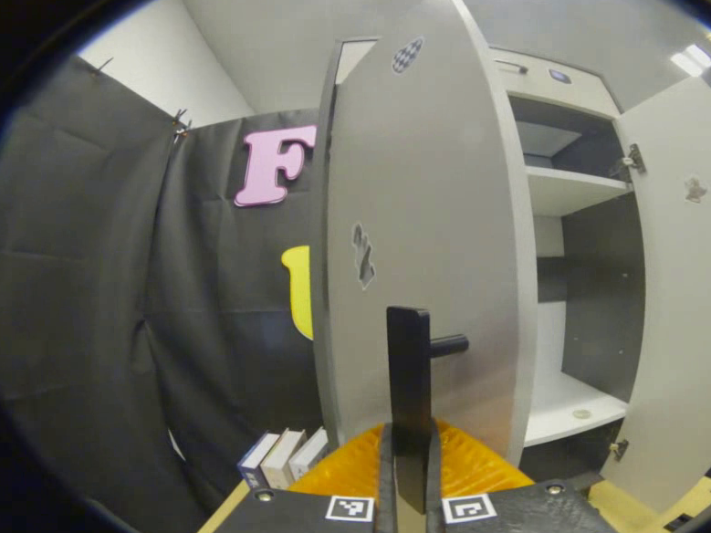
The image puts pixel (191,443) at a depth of 84.4 cm.
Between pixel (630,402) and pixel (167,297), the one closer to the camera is pixel (630,402).
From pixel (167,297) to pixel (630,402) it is 136.0 cm.
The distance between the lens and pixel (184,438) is 84.0 cm.
